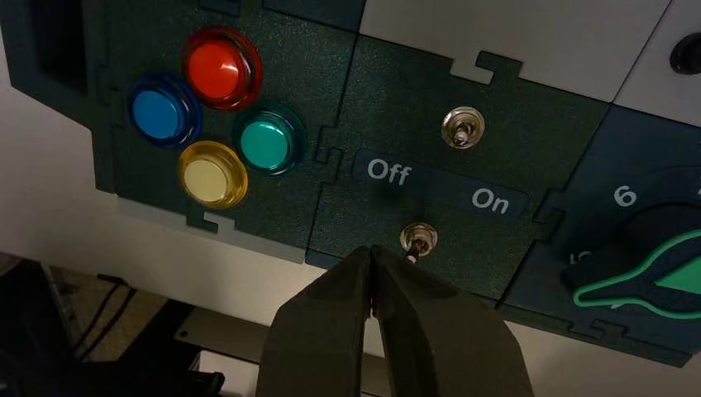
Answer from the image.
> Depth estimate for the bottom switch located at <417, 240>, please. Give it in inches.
The bottom switch located at <417, 240> sits about 6.4 in away.
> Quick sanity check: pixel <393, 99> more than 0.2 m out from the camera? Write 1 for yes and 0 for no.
0
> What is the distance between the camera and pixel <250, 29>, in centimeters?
The camera is 13.7 cm from pixel <250, 29>.
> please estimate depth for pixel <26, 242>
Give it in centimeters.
Looks like 30.5 cm.
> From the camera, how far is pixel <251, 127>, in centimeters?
Somewhere near 14.3 cm.
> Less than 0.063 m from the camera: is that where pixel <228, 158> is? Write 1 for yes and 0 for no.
0
